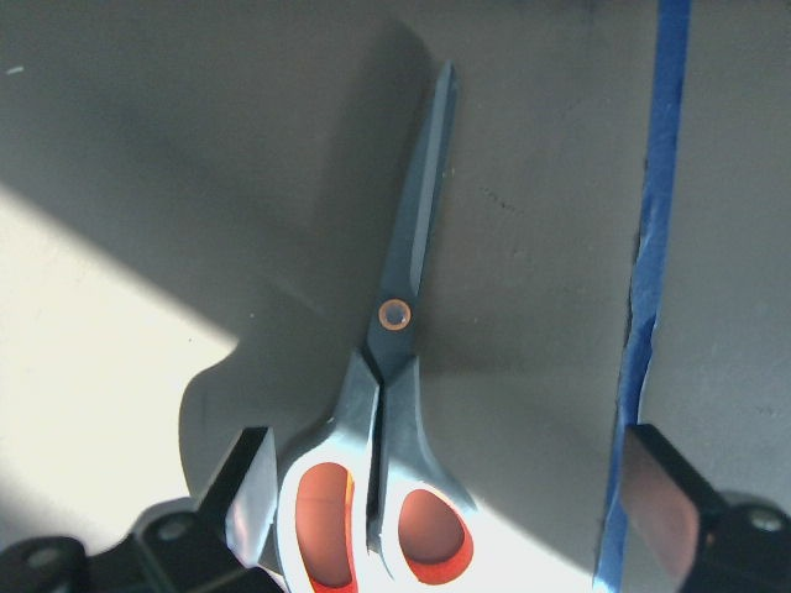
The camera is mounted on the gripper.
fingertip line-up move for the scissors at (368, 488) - Left 25 mm, then down 37 mm.
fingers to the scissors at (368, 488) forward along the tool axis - 35 mm.
